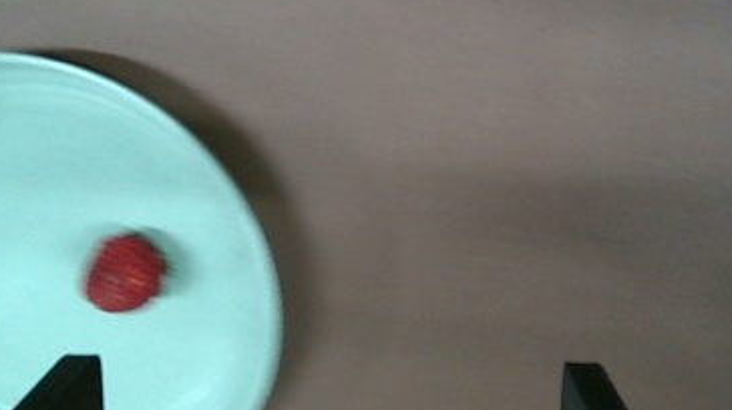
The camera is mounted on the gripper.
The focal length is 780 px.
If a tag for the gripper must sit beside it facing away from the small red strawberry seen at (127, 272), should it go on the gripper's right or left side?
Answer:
Right.
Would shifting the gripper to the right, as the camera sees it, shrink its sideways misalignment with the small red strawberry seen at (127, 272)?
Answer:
No.
